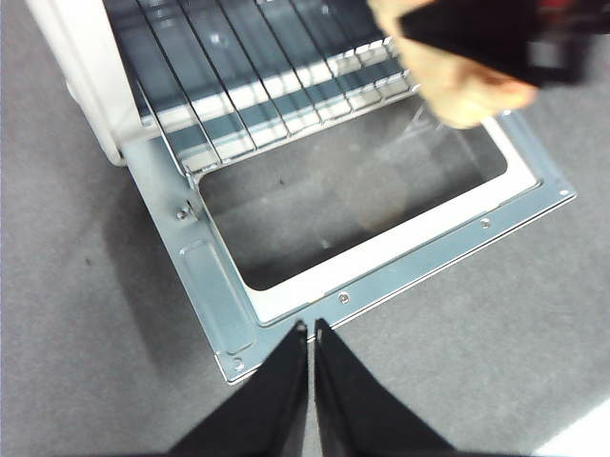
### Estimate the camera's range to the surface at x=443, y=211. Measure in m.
0.312

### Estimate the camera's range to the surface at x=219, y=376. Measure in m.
0.285

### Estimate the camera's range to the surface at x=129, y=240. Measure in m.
0.303

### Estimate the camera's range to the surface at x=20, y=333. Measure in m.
0.271

